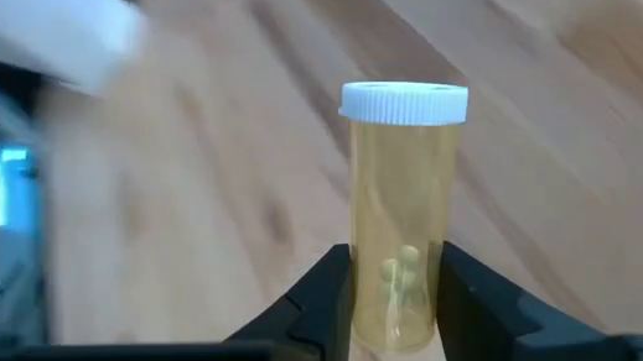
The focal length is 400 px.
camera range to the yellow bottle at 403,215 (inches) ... 3.3
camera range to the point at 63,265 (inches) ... 16.2
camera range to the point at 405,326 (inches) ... 3.6
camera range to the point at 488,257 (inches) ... 7.5
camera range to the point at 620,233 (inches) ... 6.4
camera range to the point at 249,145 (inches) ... 12.4
